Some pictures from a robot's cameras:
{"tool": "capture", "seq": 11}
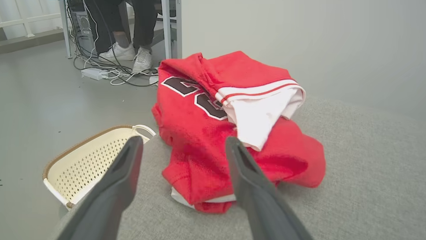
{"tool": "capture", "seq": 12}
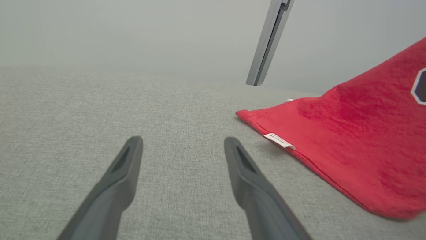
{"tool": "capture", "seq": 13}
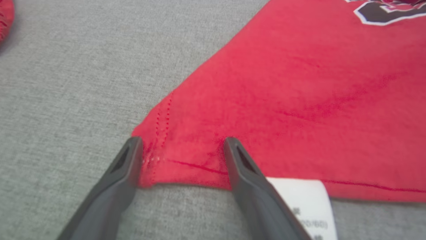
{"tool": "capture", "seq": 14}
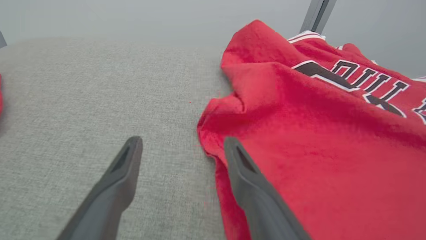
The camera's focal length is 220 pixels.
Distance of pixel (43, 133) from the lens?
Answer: 0.165 m.
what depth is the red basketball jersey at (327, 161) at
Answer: Depth: 0.185 m.
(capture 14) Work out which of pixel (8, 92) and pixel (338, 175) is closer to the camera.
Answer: The nearer one is pixel (338, 175).
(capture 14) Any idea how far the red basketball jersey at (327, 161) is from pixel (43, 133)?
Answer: It's about 0.238 m.
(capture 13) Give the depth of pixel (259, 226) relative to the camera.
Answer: About 0.068 m.
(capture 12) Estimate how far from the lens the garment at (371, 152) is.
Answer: The garment at (371, 152) sits about 0.247 m away.
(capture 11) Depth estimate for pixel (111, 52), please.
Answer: Estimated at 1.579 m.
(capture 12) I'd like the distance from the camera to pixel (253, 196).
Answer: Its depth is about 0.073 m.
